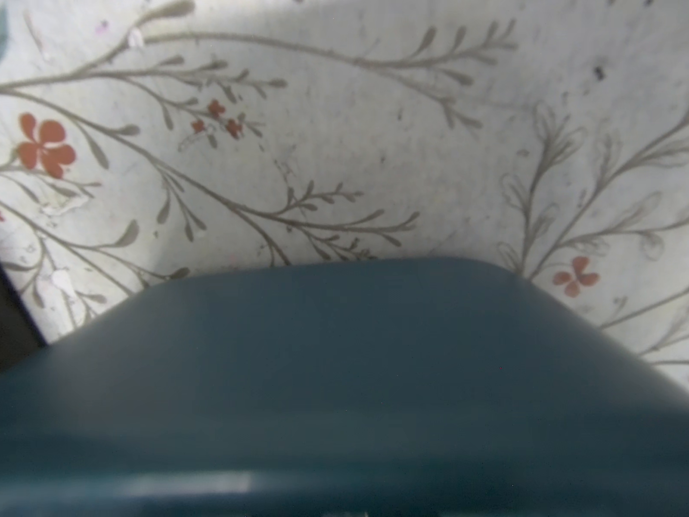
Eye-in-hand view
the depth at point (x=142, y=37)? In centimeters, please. Its depth is about 6.7 cm.
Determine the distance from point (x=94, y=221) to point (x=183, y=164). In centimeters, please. They're about 3.3 cm apart.
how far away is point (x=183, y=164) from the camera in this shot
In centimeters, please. The camera is 7.7 cm from point (x=183, y=164).
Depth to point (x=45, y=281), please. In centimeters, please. The camera is 9.2 cm from point (x=45, y=281).
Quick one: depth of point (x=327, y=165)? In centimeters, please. About 7.6 cm.
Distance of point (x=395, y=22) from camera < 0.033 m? no
